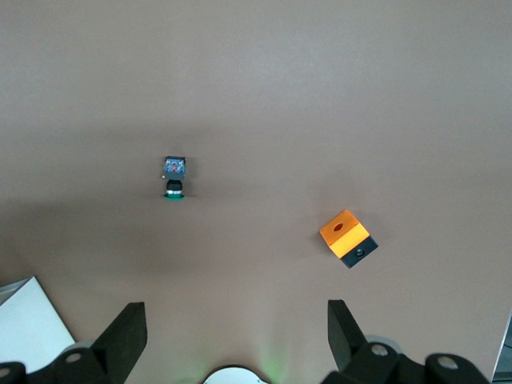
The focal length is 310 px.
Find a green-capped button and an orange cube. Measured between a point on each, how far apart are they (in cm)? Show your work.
Green-capped button: pixel (174, 178), depth ≈ 56.0 cm
Orange cube: pixel (346, 237), depth ≈ 56.8 cm
Gap across the image ≈ 33.1 cm
Depth gap = 56.8 - 56.0 = 0.8 cm
Straight-line distance = √(gap across the image² + depth gap²) = √(33.1² + 0.8²) = 33.1 cm
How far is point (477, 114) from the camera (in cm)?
59.3
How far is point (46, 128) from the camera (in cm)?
54.6
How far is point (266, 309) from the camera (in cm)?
69.3
